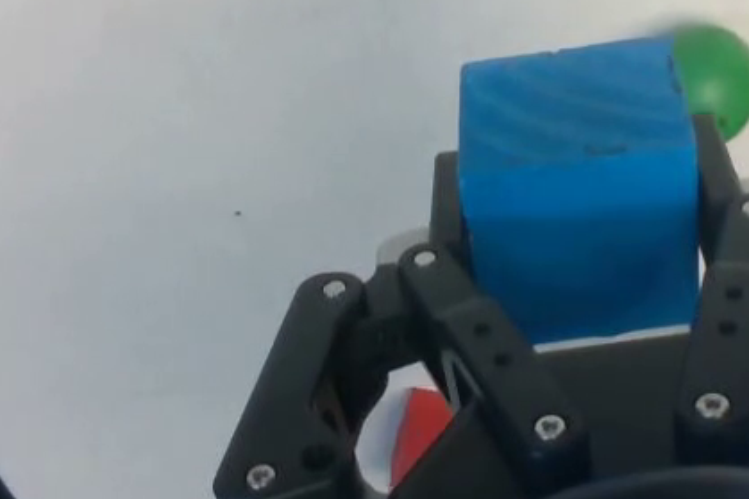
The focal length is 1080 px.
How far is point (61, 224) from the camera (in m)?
0.471
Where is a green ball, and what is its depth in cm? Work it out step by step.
Location: (717, 68)
Opposite edges: (702, 25), (737, 130)
Size in the image = √((737 - 702)² + (130 - 25)²) = 111 px
Real size ≈ 3.8 cm
Depth = focal length × real size / size in the image = 1080 × 3.8 / 111 = 37.0 cm
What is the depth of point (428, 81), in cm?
41.7
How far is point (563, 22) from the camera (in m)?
0.399
